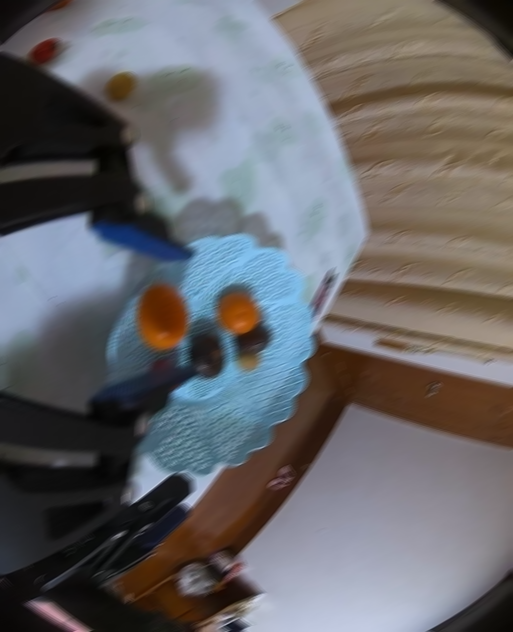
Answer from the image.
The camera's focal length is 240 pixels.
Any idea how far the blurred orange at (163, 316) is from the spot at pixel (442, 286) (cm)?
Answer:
78.4 cm
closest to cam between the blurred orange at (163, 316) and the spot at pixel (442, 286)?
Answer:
the blurred orange at (163, 316)
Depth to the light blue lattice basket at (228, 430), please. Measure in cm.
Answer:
23.8 cm
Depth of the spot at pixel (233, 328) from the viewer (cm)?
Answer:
22.1 cm
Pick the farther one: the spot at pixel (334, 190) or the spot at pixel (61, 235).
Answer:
the spot at pixel (334, 190)
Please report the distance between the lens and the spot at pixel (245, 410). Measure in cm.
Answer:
25.9 cm
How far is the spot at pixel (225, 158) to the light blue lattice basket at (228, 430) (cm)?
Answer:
28.6 cm
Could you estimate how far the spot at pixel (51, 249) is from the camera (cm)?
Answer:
12.5 cm
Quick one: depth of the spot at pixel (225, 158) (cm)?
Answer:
21.4 cm
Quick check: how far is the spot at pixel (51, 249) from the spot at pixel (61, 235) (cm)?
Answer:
1.3 cm
